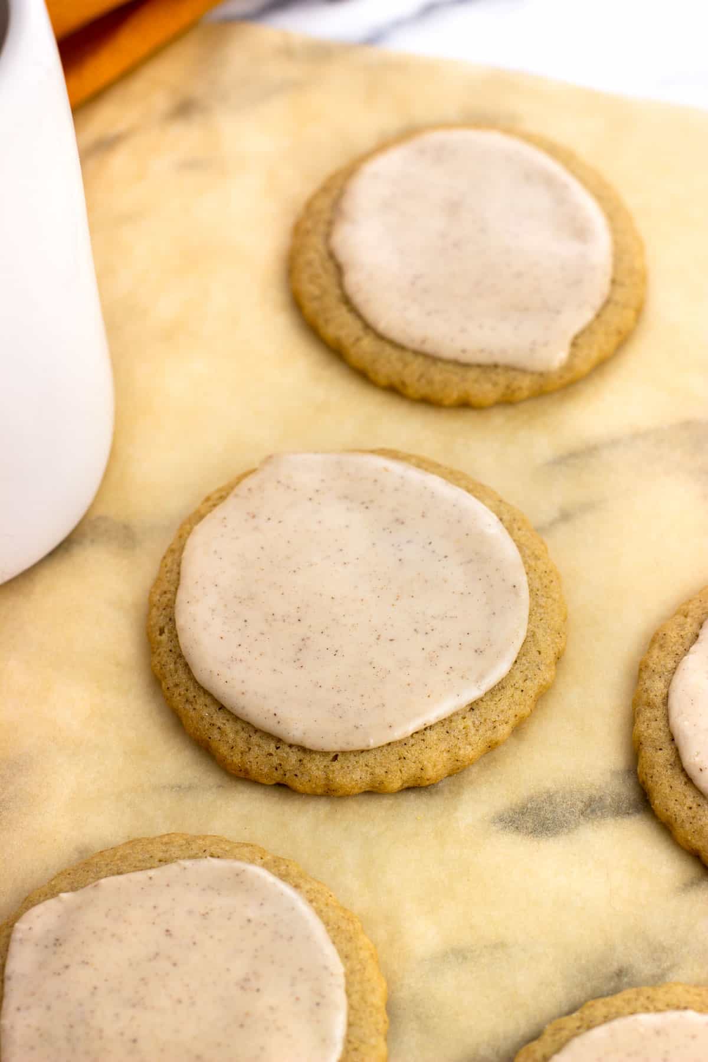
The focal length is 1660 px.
To grasp the iced cookie seen at column 354, row 622, the gripper must open about 6.9 cm.
The depth of the iced cookie seen at column 354, row 622 is 27.4 cm.
